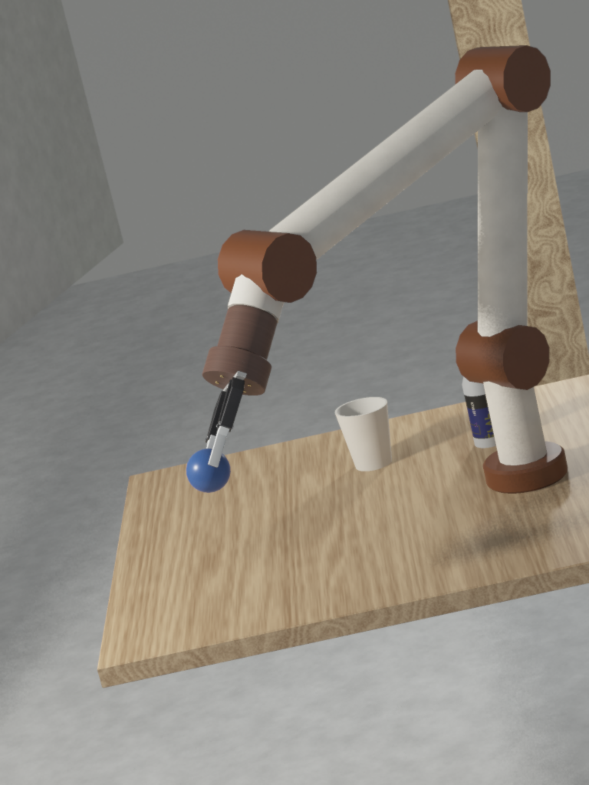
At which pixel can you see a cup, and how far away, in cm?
(366, 431), 312.5 cm

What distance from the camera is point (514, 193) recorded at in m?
2.856

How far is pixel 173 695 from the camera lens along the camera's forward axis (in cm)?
406.4

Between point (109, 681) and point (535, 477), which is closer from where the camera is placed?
point (109, 681)

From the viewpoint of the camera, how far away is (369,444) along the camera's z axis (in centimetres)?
313.4

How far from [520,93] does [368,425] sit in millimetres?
585

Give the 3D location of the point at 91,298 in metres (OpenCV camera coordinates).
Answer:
(-0.729, -0.338, 7.391)

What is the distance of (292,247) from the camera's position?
2672 millimetres

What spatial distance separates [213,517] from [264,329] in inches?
21.18

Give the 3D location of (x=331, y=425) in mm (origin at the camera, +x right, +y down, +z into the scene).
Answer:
(98, 86, 5433)

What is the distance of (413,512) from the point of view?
2.949 metres

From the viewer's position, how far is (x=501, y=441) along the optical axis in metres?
2.936

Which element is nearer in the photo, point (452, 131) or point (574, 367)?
point (452, 131)

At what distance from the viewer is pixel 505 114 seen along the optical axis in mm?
2838

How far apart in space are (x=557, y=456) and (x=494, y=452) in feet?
0.361

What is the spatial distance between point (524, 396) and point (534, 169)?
1.852 m

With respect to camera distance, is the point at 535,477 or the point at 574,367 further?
the point at 574,367

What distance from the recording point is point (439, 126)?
278.4cm
